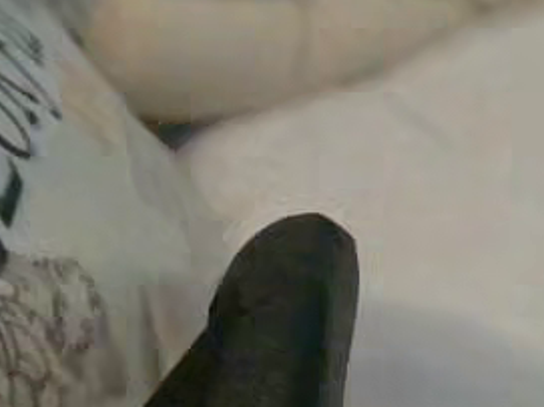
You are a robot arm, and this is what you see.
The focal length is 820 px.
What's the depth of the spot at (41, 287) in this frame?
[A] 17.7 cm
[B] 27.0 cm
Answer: B
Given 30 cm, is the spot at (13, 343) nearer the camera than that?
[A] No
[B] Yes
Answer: B
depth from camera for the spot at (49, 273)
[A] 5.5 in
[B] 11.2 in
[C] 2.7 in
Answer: B
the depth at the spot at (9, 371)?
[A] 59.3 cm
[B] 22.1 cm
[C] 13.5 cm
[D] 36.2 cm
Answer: B
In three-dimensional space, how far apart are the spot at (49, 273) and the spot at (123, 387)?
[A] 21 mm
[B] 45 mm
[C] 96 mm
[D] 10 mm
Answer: B
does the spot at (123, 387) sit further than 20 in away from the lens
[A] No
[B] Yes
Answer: A
